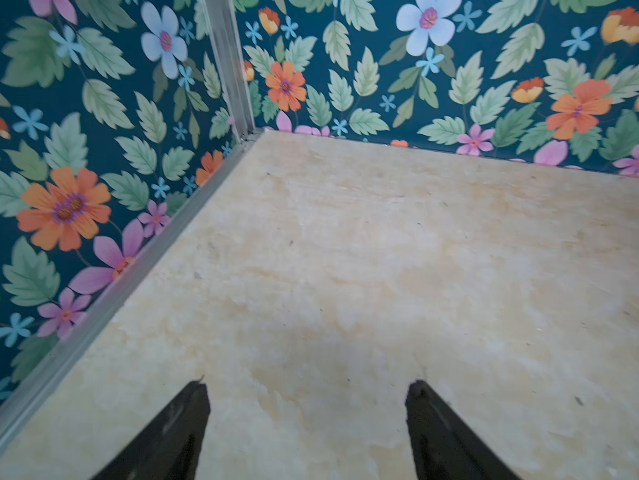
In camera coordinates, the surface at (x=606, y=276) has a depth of 12.9 inches.
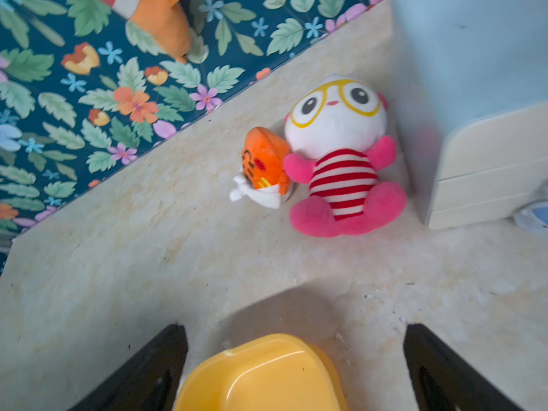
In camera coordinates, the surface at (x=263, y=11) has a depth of 16.3 inches.
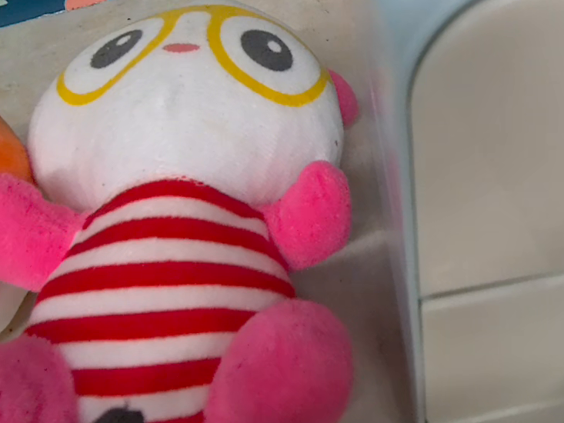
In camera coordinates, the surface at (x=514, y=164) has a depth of 2.6 inches.
